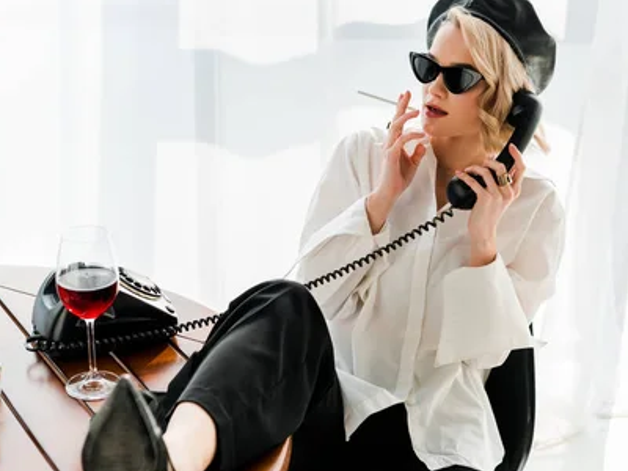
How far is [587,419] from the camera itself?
289 cm

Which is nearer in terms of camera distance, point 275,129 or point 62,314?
point 62,314

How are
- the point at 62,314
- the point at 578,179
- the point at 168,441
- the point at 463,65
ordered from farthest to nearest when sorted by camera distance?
the point at 578,179 > the point at 463,65 > the point at 62,314 > the point at 168,441

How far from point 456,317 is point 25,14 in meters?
1.59

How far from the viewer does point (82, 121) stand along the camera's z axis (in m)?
2.96

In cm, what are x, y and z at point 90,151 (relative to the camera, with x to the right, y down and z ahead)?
(-58, -22, 299)

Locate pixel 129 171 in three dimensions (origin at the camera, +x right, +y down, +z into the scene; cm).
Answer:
(-49, -17, 304)

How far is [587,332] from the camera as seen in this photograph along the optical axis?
284 cm

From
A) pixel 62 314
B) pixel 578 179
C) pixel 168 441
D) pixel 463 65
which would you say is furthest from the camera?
pixel 578 179

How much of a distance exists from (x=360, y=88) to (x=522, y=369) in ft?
3.86

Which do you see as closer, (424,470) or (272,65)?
(424,470)

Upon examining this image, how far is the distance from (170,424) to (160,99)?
1.77m

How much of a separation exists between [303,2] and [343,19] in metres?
0.11

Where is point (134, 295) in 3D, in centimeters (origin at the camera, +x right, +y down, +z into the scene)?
(-25, 8, 159)

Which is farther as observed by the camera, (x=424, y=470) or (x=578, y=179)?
(x=578, y=179)

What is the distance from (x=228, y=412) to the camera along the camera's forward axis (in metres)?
1.36

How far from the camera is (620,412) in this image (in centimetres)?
305

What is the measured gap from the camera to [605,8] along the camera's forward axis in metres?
2.61

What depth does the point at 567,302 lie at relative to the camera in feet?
9.38

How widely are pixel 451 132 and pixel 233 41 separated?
111 centimetres

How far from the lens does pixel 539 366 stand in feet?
9.54

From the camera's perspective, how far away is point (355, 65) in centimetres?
286

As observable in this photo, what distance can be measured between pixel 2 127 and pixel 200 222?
56 centimetres
